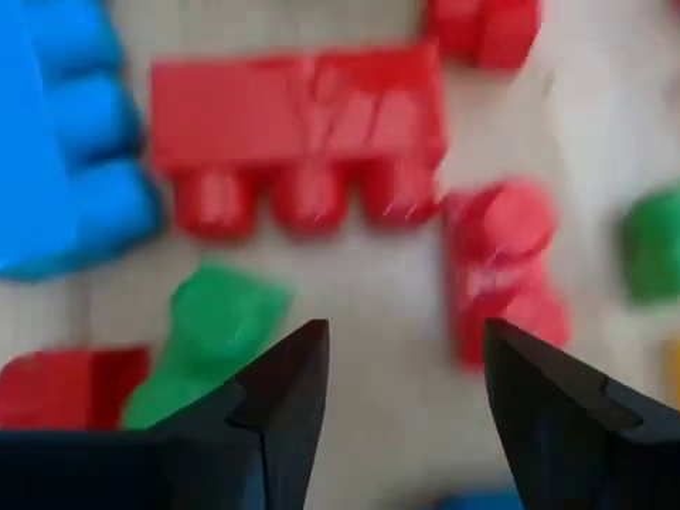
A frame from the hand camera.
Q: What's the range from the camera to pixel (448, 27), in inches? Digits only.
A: 6.3
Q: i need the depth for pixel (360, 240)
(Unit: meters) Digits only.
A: 0.171
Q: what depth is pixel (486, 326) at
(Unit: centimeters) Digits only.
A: 10.1
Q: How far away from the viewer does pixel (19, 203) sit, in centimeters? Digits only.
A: 14.5
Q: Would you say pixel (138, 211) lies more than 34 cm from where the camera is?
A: no
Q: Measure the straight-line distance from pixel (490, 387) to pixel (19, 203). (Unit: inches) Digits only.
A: 5.8
